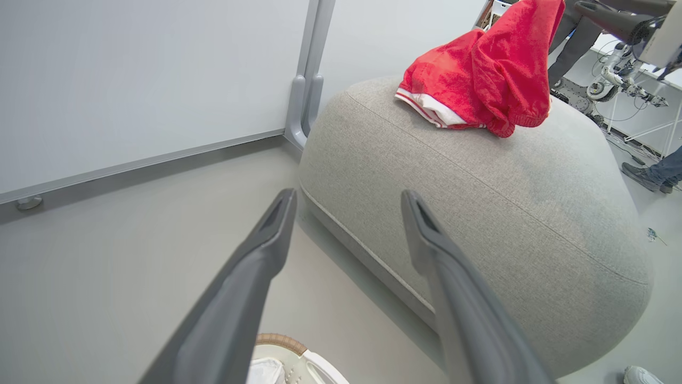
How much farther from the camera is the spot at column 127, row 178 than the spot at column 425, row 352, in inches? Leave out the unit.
3
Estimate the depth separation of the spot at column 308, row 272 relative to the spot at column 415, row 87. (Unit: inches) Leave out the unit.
5
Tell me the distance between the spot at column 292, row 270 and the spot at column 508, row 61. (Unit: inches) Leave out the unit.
19
